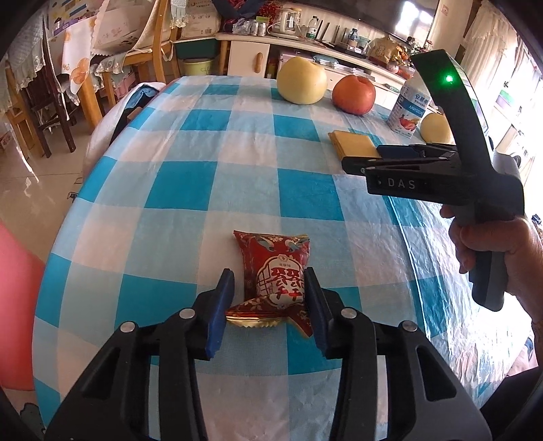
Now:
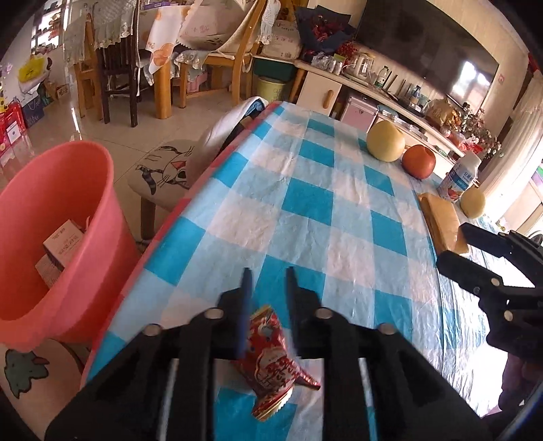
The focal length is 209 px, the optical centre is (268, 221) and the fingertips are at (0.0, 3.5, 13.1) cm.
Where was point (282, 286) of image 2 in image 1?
[141, 309]
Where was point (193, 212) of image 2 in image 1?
[59, 244]
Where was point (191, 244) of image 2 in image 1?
[61, 280]
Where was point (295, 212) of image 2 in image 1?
[159, 206]
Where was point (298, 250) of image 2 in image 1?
[160, 257]
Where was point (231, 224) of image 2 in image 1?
[92, 246]
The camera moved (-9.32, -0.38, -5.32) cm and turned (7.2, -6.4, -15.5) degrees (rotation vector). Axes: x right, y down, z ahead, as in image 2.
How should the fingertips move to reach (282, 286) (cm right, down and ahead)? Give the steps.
Same point in image 1: (141, 309)
Lens distortion: too large to triangulate
Estimated depth ≈ 16.1 cm
Right of the camera ≈ 1.2 cm
Down from the camera ≈ 5.2 cm
From the fingertips = (right, down, depth) - fingertips = (1.2, 5.2, 16.1) - (0.0, 3.5, 13.1) = (1.2, 1.7, 3.0) cm
Between the fingers? no
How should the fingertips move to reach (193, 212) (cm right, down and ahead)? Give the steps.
Same point in image 1: (59, 244)
Lens distortion: too large to triangulate
Estimated depth ≈ 17.6 cm
Right of the camera ≈ -6.6 cm
Down from the camera ≈ -0.8 cm
From the fingertips = (right, down, depth) - fingertips = (-6.6, -0.8, 17.6) - (0.0, 3.5, 13.1) = (-6.6, -4.3, 4.5) cm
Between the fingers? no
